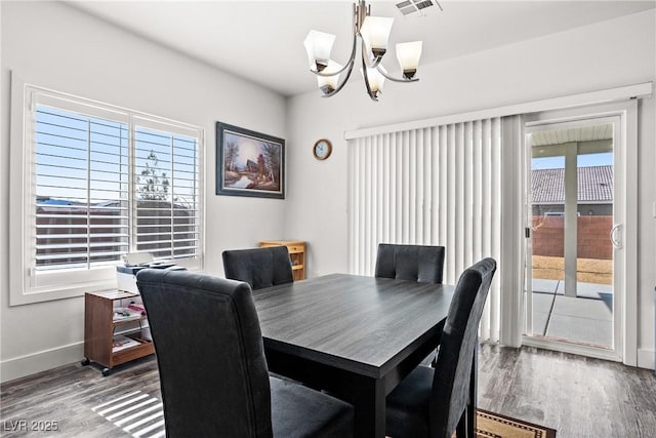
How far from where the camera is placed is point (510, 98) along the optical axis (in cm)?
320

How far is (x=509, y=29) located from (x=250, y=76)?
2594 millimetres

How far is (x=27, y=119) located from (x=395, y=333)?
2.83m

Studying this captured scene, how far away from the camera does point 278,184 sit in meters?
4.60

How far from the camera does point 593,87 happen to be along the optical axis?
9.34 ft

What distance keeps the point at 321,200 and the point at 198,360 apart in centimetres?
347

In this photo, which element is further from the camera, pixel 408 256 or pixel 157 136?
pixel 157 136

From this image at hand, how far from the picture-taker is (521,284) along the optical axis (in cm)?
318

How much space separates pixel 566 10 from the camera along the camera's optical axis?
2678 mm

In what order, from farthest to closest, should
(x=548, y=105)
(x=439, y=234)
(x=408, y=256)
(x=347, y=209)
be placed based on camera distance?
(x=347, y=209)
(x=439, y=234)
(x=548, y=105)
(x=408, y=256)

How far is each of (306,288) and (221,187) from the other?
2217 mm

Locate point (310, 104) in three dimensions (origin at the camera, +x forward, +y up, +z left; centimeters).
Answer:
(453, 145, 23)

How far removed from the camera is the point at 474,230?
337 cm

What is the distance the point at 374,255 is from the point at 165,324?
3.09 metres

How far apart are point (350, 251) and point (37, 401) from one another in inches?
115

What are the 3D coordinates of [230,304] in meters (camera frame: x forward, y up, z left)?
(0.90, -0.21, 0.25)

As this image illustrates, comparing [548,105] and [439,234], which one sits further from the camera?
[439,234]

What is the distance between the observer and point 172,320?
1.06 metres

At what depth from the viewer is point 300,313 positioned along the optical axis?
1528mm

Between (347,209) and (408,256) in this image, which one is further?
(347,209)

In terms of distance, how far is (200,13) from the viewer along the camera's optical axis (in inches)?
109

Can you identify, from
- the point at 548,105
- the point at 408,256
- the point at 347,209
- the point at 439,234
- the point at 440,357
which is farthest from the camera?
the point at 347,209

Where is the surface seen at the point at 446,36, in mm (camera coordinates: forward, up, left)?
(3078, 1562, -1013)
